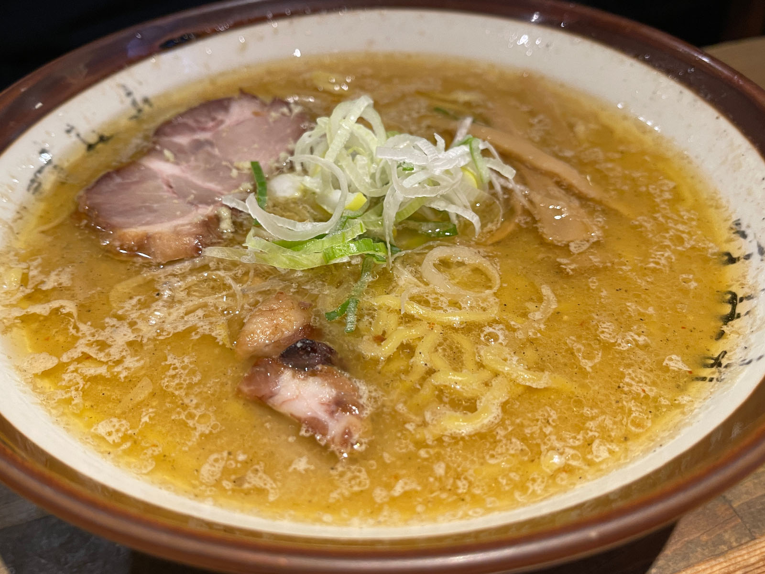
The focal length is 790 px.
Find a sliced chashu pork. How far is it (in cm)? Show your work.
Position in the image: (189, 177)
Edge pixels: (102, 238), (287, 105)
Apparent size = sqrt((287 - 102)^2 + (238 - 105)^2) = 228 px
Actual size ≈ 6.1 cm
Distance = focal length * actual size / apparent size = 790 * 6.1 / 228 = 21.1 cm
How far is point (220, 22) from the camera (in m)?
0.245
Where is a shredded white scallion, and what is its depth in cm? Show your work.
Position in the image: (380, 174)
Edge pixels: (224, 199), (513, 169)
Apparent size = sqrt((513 - 224)^2 + (199 - 169)^2) = 291 px
Actual size ≈ 7.4 cm
Distance = focal length * actual size / apparent size = 790 * 7.4 / 291 = 20.1 cm
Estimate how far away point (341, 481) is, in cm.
15.6
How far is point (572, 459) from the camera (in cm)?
15.8
